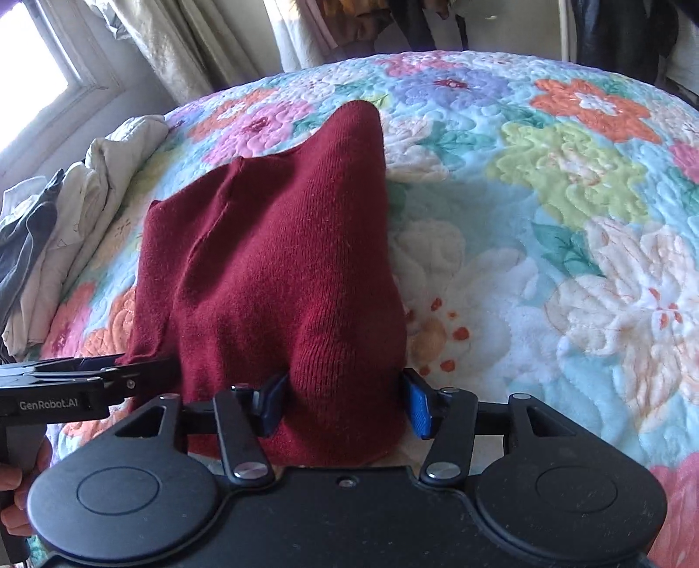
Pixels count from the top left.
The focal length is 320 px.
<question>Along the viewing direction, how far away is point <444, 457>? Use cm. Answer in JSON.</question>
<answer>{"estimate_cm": 6.0}</answer>
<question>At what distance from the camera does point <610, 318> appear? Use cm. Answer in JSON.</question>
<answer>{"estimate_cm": 13.4}</answer>
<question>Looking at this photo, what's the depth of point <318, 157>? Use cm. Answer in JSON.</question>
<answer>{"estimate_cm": 17.7}</answer>
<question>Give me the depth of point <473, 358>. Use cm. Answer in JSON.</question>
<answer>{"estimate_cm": 15.2}</answer>
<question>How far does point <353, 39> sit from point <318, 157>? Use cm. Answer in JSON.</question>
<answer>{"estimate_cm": 76.7}</answer>
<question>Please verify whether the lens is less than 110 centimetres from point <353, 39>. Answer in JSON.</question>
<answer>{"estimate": true}</answer>
